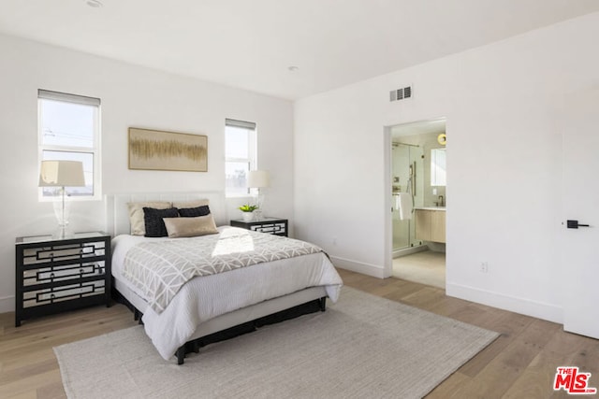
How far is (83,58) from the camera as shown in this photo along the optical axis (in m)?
3.79

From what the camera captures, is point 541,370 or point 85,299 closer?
point 541,370

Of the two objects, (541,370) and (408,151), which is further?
(408,151)

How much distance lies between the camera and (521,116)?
3.30 m

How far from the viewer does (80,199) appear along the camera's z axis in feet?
12.5

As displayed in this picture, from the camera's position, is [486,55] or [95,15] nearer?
[95,15]

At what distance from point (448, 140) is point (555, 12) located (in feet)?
4.72

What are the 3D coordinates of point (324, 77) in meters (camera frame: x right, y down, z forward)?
(0.34, -1.67, 4.55)

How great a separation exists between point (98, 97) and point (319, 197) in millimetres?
3322

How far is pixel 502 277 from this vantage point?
3467 millimetres

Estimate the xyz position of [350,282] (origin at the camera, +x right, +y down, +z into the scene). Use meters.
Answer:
(0.67, 1.10, 4.41)

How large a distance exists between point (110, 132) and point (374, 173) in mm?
3396

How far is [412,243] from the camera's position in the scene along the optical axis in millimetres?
6391

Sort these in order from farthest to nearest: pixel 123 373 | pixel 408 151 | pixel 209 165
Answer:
pixel 408 151, pixel 209 165, pixel 123 373

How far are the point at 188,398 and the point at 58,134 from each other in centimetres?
331

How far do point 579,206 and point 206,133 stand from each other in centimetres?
432

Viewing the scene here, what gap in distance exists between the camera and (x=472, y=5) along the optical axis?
2748 mm

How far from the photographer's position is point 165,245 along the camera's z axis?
3242 mm

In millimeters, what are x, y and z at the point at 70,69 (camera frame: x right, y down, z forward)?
(-2543, -1446, 3709)

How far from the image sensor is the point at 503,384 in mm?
2125

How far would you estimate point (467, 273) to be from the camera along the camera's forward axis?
12.3 feet

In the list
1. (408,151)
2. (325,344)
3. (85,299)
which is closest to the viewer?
(325,344)

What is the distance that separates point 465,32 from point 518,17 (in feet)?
1.41
